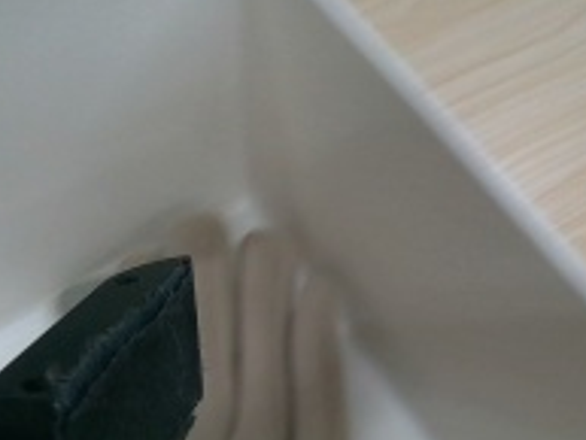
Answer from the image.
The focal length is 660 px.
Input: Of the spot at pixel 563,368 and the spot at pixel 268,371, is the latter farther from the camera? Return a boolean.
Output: true
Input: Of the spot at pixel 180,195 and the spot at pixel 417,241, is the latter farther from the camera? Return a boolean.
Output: false
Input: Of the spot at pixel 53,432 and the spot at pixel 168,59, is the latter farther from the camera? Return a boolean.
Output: true
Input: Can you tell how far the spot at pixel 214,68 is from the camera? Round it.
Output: 0.23 m
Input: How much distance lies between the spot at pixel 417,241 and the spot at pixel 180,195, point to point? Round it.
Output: 0.10 m
